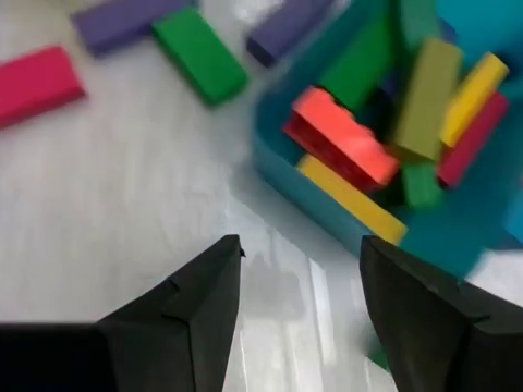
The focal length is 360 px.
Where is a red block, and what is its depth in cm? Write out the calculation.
Position in the image: (19, 88)
Endpoints: (8, 60), (29, 118)
Size in the image = √((29 − 8)² + (118 − 60)²) = 62 px
Real size ≈ 3.2 cm
Depth = focal length × real size / size in the image = 360 × 3.2 / 62 = 18.6 cm
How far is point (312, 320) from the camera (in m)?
0.21
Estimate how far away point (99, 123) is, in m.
0.21
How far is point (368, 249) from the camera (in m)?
0.10
